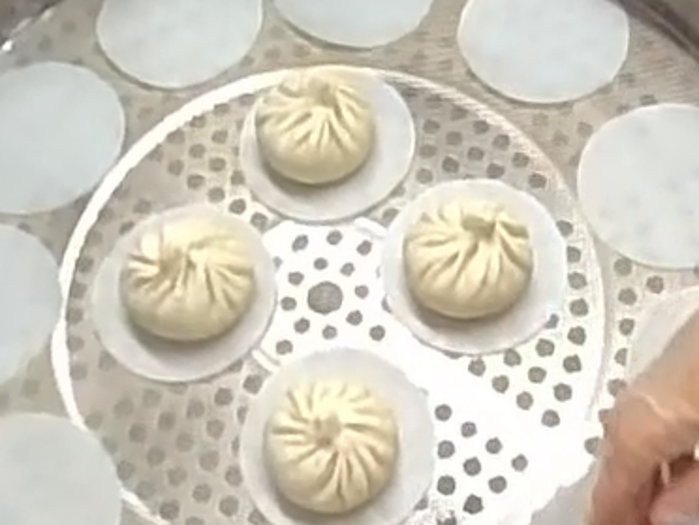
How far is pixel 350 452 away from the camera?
0.55m

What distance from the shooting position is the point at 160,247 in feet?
1.91

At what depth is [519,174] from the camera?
645 mm

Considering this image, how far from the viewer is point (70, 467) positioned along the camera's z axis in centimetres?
59.4

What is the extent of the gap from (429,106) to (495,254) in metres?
0.12

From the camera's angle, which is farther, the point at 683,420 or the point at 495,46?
the point at 495,46

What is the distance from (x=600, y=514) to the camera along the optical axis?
16.67 inches

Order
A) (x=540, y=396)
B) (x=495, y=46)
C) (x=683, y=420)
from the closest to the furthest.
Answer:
(x=683, y=420)
(x=540, y=396)
(x=495, y=46)

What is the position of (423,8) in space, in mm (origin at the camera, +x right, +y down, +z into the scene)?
(43, -148, 687)

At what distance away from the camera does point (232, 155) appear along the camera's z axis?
2.187 feet

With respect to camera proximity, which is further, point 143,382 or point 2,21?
point 2,21

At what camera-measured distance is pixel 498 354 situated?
1.984 feet

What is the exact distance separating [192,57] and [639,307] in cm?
29.2

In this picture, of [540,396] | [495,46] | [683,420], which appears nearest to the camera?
[683,420]

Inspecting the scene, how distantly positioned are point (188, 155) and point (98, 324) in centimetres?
11.0

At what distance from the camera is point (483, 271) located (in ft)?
1.90

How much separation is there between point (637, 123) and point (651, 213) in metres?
0.05

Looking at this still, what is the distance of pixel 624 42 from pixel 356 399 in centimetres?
26.6

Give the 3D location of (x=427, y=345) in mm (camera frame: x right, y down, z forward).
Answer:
(40, 42, 609)

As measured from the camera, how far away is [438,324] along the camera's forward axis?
23.89 inches

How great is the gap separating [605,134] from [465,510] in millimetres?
216

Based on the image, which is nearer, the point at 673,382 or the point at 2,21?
the point at 673,382

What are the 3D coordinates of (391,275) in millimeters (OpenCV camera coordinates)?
(22, 7, 617)
